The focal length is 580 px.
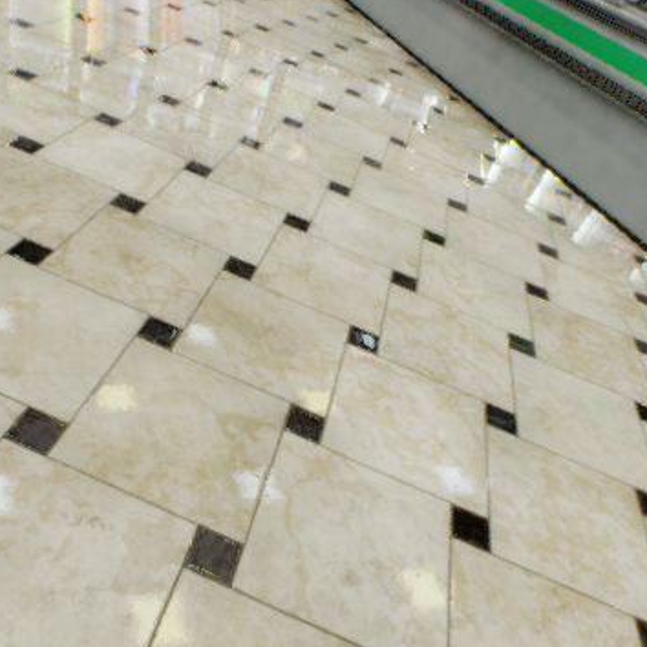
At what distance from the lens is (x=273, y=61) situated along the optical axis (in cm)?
366

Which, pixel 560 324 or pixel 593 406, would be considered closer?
pixel 593 406

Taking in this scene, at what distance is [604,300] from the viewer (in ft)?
8.65

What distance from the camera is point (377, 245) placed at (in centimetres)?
229

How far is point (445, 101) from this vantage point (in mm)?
4271

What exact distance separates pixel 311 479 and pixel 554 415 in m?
0.90

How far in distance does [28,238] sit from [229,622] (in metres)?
1.17

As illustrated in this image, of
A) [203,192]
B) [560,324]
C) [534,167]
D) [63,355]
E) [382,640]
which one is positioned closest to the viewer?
[382,640]

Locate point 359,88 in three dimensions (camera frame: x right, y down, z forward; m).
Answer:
(0.18, -1.43, 3.82)

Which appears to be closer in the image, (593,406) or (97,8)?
(593,406)

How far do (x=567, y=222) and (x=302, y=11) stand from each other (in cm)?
301

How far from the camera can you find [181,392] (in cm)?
135

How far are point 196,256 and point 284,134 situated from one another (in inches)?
48.9

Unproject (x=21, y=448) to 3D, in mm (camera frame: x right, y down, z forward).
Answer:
(-602, 249, 1066)

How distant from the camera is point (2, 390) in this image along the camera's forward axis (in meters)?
1.15

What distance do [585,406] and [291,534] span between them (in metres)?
1.18

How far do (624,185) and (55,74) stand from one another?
287 cm

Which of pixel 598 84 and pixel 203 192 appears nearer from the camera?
pixel 203 192

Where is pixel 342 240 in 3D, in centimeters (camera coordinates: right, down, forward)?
(5, -30, 223)

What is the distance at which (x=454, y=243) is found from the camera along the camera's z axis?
255cm

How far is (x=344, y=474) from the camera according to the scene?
1.35 m

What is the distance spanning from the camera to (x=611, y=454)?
71.5 inches

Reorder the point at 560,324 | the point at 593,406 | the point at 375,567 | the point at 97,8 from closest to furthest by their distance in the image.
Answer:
the point at 375,567 → the point at 593,406 → the point at 560,324 → the point at 97,8
